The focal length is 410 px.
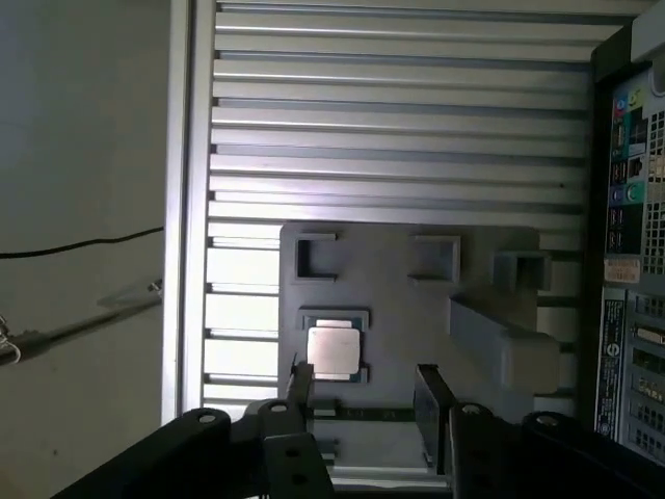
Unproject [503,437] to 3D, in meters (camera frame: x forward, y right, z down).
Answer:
(0.102, 0.043, 0.046)

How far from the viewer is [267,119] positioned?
34.8 cm

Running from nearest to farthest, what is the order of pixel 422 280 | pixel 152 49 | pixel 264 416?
pixel 264 416, pixel 422 280, pixel 152 49

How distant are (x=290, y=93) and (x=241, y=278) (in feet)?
0.53

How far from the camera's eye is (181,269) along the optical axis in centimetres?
35.4

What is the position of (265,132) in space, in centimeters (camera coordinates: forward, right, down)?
(34.8, -5.8, -10.3)

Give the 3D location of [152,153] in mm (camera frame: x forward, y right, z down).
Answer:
(1190, -528, -294)

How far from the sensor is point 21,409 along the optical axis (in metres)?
1.23

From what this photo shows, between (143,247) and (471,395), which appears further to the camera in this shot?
(143,247)

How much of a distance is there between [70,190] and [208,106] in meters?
1.08

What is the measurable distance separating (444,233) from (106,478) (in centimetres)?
30.3

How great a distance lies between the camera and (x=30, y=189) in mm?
1202

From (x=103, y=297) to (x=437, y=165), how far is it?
3.855 ft

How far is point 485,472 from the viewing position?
0.09m

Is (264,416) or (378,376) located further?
(378,376)

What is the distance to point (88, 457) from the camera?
1233 millimetres

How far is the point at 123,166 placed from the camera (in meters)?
1.19

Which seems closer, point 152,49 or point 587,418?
point 587,418

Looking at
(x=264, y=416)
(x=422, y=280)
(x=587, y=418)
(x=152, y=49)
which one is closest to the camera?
(x=264, y=416)

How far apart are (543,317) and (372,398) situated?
0.16 metres

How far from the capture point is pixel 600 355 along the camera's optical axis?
1.081 feet

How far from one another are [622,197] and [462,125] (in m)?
0.13

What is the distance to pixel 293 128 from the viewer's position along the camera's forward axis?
34.8cm
